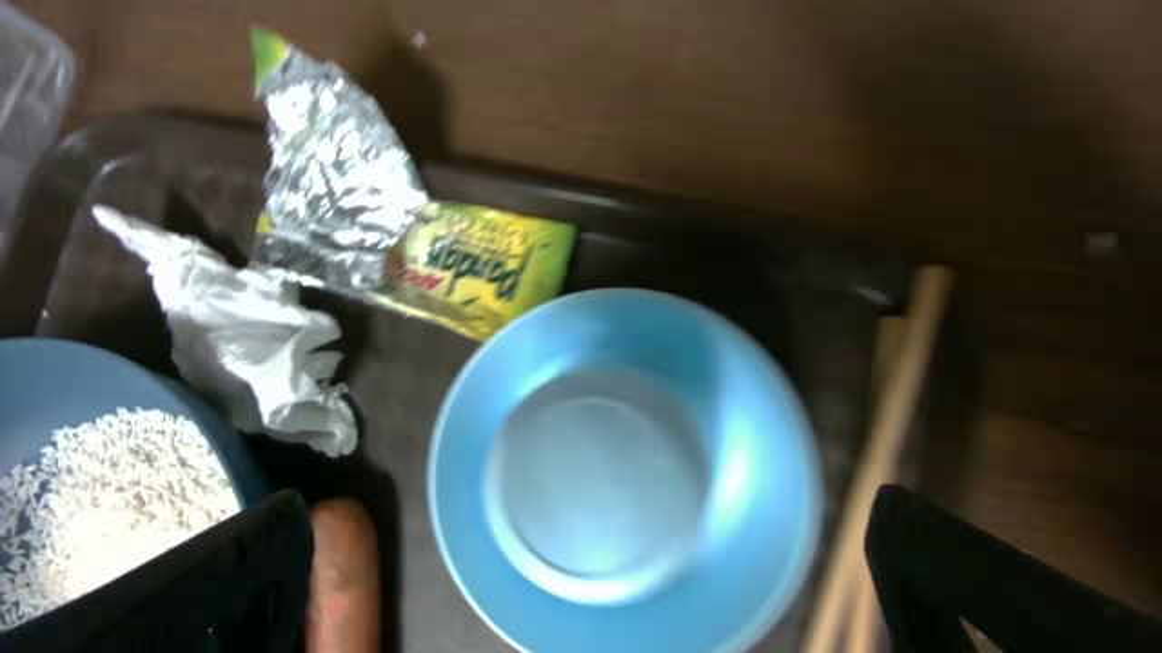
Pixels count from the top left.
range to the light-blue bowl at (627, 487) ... 14.2cm.
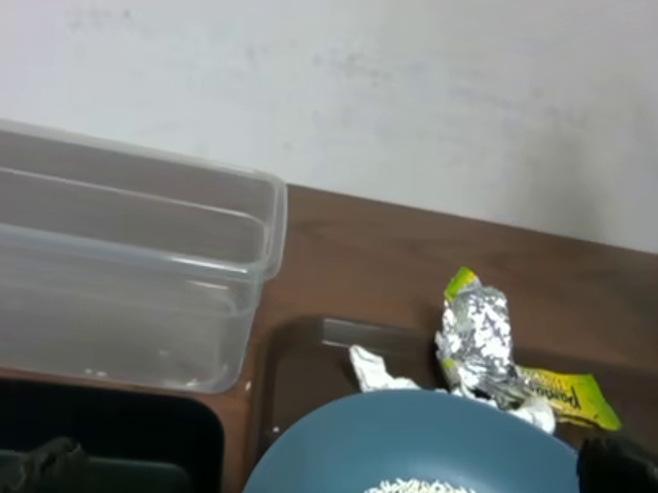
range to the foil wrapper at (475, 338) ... 36.7cm.
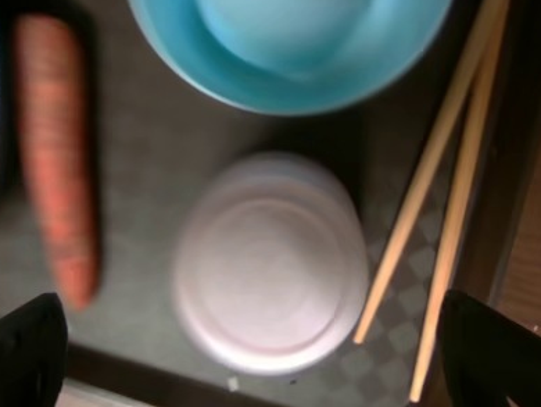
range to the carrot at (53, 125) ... 19.3cm.
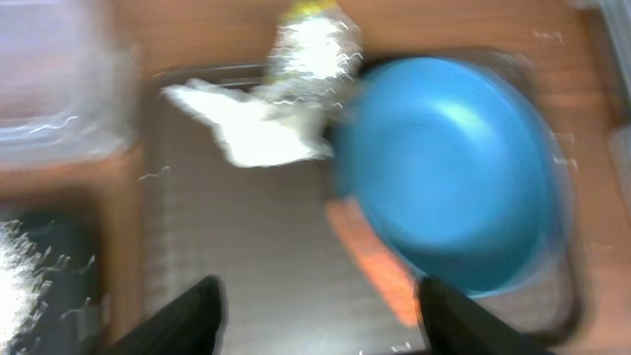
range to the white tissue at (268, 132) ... 30.3cm.
